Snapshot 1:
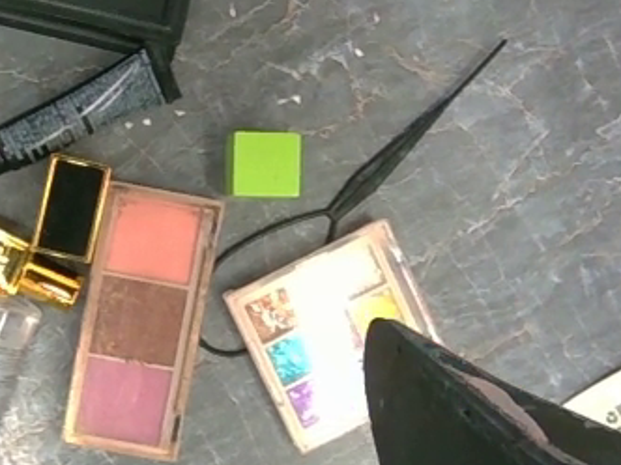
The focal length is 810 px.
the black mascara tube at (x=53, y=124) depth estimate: 0.290 m.
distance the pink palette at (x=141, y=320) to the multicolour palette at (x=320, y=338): 0.072 m.
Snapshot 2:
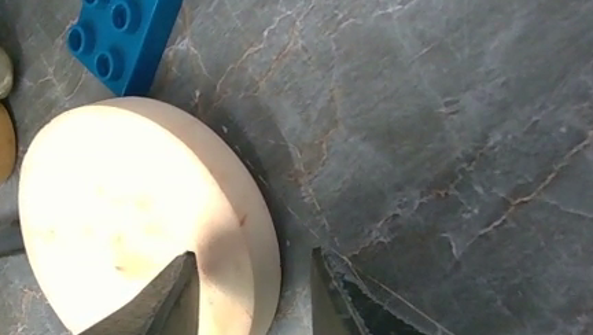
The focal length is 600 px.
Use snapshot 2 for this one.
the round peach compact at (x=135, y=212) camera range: 0.160 m.
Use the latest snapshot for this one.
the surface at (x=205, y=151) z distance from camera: 0.149 m.
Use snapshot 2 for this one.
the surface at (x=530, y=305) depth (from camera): 0.125 m.
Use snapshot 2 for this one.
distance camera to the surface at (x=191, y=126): 0.155 m.
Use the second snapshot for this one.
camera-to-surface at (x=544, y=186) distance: 0.122 m.
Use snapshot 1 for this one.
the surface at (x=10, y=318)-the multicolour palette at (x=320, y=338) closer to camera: The surface at (x=10, y=318).
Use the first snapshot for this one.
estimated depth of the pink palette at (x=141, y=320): 0.311 m.
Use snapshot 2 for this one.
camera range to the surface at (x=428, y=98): 0.134 m.
